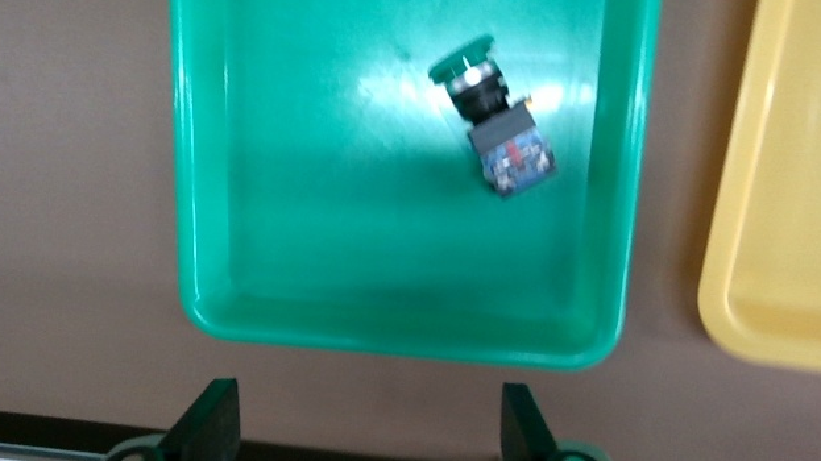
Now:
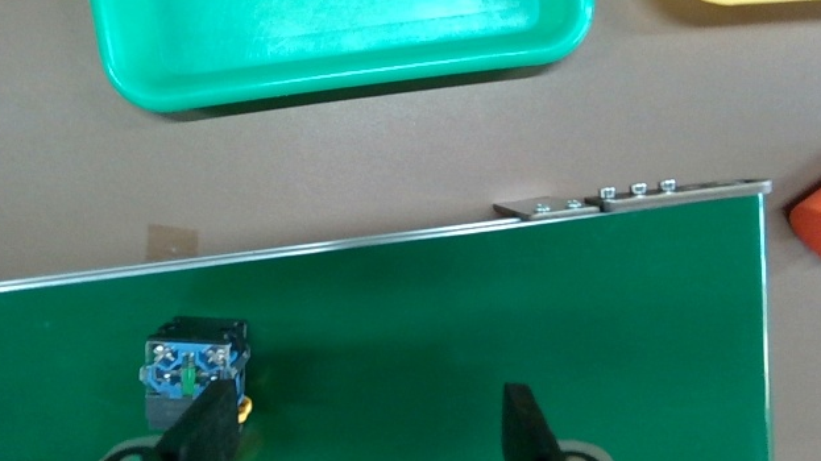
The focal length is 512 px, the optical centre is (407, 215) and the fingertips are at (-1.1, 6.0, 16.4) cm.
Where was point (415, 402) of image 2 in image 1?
out of view
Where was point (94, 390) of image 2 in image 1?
out of view
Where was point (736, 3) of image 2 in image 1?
[759, 362]
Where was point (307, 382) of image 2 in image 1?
out of view
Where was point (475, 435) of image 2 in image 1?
out of view
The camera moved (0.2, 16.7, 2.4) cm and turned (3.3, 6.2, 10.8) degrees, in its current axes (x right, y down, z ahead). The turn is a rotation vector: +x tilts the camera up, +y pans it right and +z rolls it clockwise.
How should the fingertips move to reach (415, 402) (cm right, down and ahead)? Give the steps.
In image 1: out of view, so can't triangulate
Estimated depth ≈ 23.3 cm
Right of the camera = (x − centre x) × depth ÷ focal length = (415 − 407) × 23.3 ÷ 512 = 0.4 cm
Down from the camera = (y − centre y) × depth ÷ focal length = (402 − 215) × 23.3 ÷ 512 = 8.5 cm
From the fingertips = (right, down, depth) − fingertips = (0.4, 8.5, 23.3) − (-1.1, 6.0, 16.4) = (1.5, 2.5, 6.9) cm
Between the fingers? no
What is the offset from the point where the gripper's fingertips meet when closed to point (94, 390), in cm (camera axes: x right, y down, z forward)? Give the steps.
In image 1: out of view, so can't triangulate
Estimated depth ≈ 22.8 cm
Right of the camera ≈ -14.2 cm
Down from the camera ≈ 7.9 cm
From the fingertips = (right, down, depth) − fingertips = (-14.2, 7.9, 22.8) − (-1.1, 6.0, 16.4) = (-13.1, 1.9, 6.4) cm
Between the fingers? no
